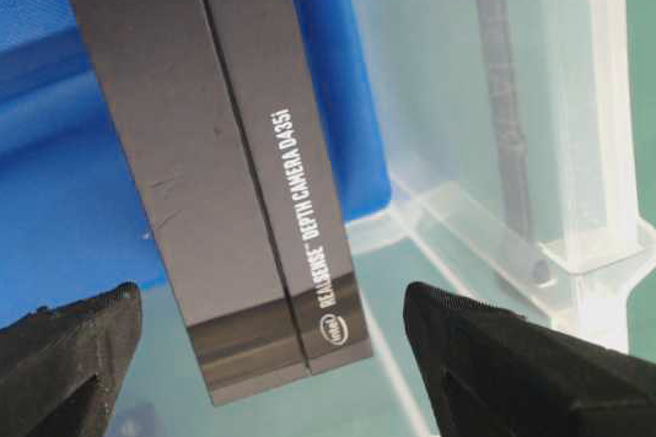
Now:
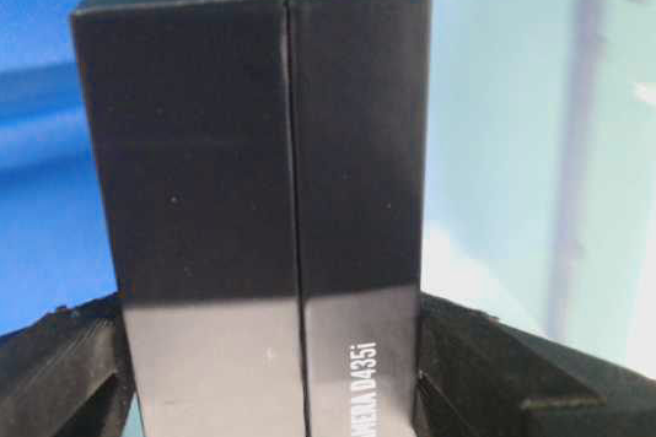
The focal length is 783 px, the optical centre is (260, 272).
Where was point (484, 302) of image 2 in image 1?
[463, 223]
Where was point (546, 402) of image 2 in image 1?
on the gripper
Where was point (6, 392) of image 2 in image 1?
on the gripper
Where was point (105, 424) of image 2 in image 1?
on the gripper
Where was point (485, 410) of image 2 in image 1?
on the gripper
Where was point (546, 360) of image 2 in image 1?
on the gripper
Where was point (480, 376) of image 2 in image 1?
on the gripper
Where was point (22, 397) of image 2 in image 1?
on the gripper
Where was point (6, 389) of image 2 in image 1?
on the gripper
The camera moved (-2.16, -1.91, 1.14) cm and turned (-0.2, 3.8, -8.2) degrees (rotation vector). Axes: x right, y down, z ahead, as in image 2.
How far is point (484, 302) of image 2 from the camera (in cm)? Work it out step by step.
Match in image 1: (463, 223)
Lens distortion: small
Without the rotation = (463, 223) rotated by (0.2, -3.8, 8.2) degrees = (414, 246)
Disparity in x = 414 − 484 = -70 px
Pixels from centre = 414 − 260 = 154 px
Depth = (focal length × move right − pixels from centre × move ahead) ÷ disparity = (783 × (-2.16) − 154 × 1.14) ÷ (-70) = (-1691.28 − 175.56) ÷ (-70) = -1866.84 ÷ (-70) = 26.7 cm
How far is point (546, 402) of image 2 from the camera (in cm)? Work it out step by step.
Match in image 1: it moves with the camera, so can't triangulate
Depth ≈ 9.5 cm
